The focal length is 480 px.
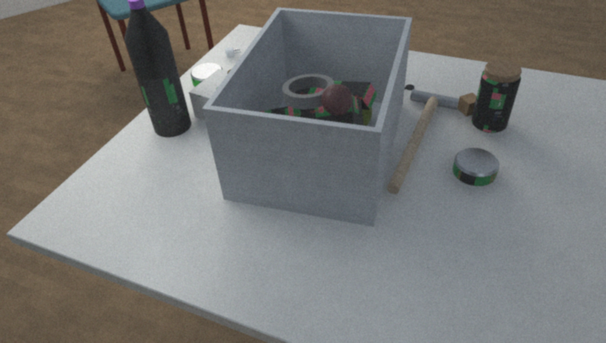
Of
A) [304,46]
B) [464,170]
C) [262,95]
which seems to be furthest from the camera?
[304,46]

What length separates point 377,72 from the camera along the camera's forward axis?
110.1cm

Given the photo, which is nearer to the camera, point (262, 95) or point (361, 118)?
point (361, 118)

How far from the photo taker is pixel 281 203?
0.904 meters

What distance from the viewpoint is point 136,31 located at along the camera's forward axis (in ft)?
3.080

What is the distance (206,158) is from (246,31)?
0.599 m

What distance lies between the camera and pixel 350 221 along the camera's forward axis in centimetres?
88.3

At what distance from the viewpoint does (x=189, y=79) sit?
1286 millimetres

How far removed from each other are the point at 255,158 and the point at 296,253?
182 mm

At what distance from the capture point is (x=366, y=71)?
1108 mm

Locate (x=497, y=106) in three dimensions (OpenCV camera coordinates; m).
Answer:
(0.409, -0.136, 1.000)

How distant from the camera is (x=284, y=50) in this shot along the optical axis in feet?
3.714

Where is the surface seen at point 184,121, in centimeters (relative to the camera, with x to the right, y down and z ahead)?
(-27.3, -11.5, 110.0)

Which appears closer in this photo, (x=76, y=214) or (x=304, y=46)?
(x=76, y=214)

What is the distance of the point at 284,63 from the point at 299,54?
4.7 centimetres

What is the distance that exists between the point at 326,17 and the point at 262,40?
0.534 ft

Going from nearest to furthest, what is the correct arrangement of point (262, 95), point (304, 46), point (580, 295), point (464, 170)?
1. point (580, 295)
2. point (464, 170)
3. point (262, 95)
4. point (304, 46)

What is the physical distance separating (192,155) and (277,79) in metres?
0.267

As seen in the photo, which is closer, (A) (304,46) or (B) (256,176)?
(B) (256,176)

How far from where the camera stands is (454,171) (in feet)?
3.134

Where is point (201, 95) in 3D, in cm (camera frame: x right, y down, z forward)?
(-23.2, -17.5, 109.4)

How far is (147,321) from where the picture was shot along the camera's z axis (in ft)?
4.778

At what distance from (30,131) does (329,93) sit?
189.6 centimetres
